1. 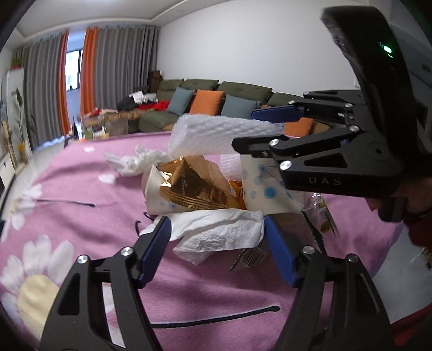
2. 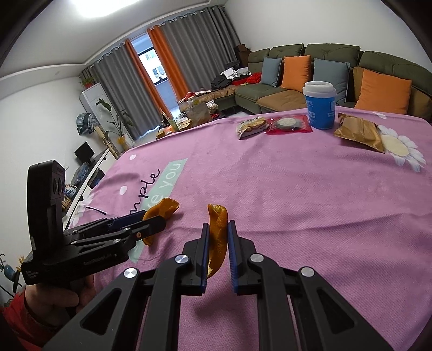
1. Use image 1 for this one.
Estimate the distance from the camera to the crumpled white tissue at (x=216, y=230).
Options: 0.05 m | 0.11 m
0.11 m
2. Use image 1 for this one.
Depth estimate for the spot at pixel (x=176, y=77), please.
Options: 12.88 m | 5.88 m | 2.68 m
2.68 m
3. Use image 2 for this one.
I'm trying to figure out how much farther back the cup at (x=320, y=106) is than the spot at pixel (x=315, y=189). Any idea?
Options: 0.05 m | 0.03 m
0.05 m
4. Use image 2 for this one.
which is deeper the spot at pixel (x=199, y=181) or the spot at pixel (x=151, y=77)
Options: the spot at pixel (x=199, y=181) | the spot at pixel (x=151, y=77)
the spot at pixel (x=151, y=77)
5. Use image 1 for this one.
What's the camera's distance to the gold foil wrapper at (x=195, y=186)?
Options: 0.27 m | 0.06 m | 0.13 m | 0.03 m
0.13 m
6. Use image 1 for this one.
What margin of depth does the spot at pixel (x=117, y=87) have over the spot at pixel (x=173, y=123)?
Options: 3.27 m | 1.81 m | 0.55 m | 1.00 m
1.00 m
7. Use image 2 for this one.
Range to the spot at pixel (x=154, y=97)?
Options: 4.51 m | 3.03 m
3.03 m
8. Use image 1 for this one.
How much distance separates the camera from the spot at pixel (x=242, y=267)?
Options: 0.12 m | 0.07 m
0.12 m
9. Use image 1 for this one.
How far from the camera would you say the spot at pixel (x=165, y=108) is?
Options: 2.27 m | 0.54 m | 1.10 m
2.27 m
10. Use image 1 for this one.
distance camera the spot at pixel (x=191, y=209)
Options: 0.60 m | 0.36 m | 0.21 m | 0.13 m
0.13 m
